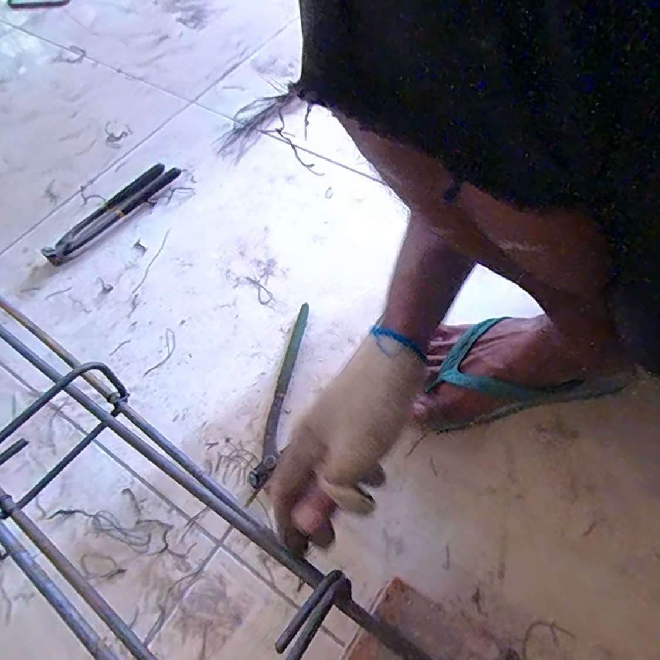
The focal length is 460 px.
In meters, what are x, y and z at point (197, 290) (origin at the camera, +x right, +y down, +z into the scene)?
(-0.171, -0.051, 0.589)

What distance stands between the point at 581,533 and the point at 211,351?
430mm

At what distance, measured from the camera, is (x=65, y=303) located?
57.2 cm

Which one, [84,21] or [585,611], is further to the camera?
[84,21]

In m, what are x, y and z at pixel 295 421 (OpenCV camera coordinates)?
(-0.037, 0.098, 0.492)

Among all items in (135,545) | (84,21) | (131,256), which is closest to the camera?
(135,545)

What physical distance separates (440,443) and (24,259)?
57.1 cm

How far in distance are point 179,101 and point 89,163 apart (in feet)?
0.620

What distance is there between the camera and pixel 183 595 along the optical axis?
417 millimetres

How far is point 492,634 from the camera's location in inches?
15.52

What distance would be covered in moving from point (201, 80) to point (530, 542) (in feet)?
2.820

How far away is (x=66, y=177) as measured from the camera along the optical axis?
2.261 ft

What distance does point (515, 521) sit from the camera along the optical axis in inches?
17.42

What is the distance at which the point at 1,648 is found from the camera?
40.2cm

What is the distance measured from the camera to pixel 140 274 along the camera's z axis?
59.9 centimetres

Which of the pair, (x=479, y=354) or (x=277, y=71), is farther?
(x=277, y=71)

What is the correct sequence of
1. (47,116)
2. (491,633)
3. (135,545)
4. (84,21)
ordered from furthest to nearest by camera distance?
(84,21)
(47,116)
(135,545)
(491,633)

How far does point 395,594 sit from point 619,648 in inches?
8.39

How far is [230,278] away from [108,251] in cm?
17.1

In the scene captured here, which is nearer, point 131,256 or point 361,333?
point 361,333

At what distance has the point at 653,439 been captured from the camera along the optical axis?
0.457m

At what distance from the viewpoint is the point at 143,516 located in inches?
17.69

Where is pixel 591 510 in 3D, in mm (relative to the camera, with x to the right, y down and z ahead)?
(252, 175, 441)
